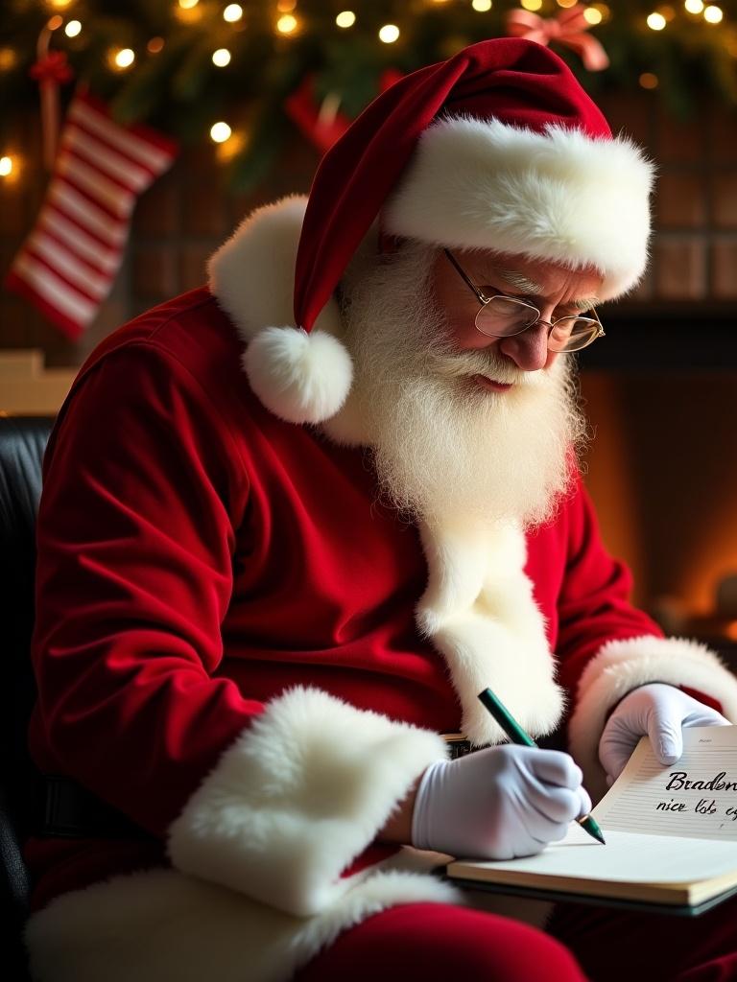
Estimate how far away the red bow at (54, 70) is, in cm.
293.0
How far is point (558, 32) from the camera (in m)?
2.672
